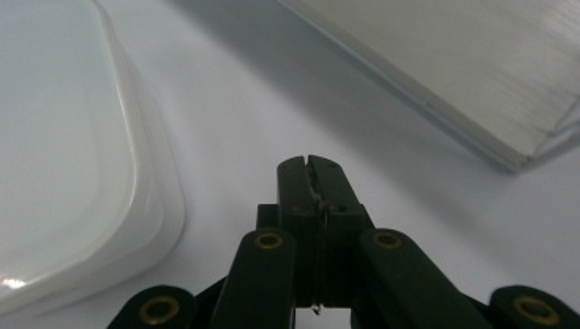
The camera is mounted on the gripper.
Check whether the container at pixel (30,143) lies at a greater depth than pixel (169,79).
no

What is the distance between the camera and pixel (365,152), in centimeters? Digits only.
18.1

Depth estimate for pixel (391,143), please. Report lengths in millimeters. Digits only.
182

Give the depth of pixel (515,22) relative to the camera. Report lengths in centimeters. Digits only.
18.5

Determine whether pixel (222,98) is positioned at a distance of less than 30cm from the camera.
yes

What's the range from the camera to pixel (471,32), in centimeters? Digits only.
18.4

